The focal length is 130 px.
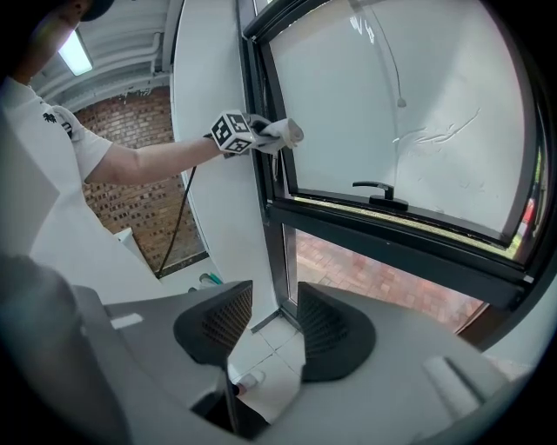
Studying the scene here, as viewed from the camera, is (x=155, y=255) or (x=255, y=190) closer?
(x=255, y=190)

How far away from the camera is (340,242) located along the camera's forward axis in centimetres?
33.5

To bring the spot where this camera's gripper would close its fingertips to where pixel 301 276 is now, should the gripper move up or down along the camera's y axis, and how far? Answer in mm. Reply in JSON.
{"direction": "down", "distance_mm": 563}

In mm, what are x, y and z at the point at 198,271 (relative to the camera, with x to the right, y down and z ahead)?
(-927, 634, 1380)

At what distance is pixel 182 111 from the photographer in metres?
0.289

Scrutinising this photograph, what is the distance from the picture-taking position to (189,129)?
12.71 inches

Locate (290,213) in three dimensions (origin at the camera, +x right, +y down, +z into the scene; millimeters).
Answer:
(49, -19, 458)

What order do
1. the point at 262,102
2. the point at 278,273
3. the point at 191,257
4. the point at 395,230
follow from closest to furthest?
the point at 395,230, the point at 262,102, the point at 278,273, the point at 191,257

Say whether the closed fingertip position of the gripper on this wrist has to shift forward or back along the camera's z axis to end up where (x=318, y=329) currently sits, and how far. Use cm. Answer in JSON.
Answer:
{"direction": "back", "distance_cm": 2.9}

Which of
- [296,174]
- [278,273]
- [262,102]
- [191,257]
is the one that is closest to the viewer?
[262,102]

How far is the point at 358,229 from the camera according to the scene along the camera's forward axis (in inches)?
11.35

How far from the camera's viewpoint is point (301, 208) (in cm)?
41.5

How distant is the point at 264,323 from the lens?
0.794 meters

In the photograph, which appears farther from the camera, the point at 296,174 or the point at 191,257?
the point at 191,257

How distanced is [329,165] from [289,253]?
20.09 inches

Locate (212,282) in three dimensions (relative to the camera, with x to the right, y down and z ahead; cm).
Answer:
(-60.1, 60.8, 110.1)

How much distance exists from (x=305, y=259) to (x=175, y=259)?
161.9cm

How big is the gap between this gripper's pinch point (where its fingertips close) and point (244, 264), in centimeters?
53.5

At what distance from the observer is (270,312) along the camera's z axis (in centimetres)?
82.6

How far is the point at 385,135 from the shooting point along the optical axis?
0.798 ft

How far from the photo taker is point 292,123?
31.0 centimetres

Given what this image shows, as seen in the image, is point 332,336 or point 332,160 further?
point 332,160

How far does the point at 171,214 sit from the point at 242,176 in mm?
1293

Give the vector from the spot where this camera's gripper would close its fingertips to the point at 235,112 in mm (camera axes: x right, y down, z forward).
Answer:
(-86, -296, 138)

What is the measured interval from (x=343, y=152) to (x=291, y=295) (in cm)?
94.0

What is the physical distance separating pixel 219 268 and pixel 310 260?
48.03 inches

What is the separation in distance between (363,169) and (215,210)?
1.654 feet
